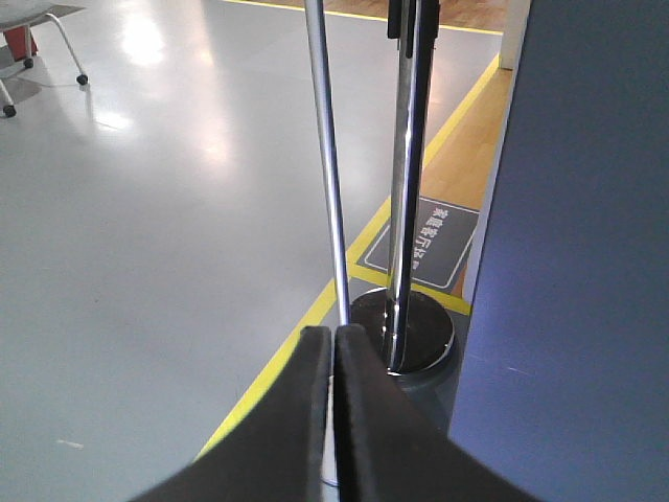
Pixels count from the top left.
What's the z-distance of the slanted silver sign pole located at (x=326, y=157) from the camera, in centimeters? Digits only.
71.5

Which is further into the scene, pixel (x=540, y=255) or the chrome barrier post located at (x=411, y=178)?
chrome barrier post located at (x=411, y=178)

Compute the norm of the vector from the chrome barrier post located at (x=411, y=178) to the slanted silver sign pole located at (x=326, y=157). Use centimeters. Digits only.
24.8

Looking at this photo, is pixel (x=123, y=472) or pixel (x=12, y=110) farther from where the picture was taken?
pixel (x=12, y=110)

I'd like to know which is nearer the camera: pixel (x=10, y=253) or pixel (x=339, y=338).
pixel (x=339, y=338)

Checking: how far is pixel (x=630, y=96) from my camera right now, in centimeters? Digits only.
36.6

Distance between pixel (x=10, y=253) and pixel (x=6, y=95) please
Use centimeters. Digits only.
139.0

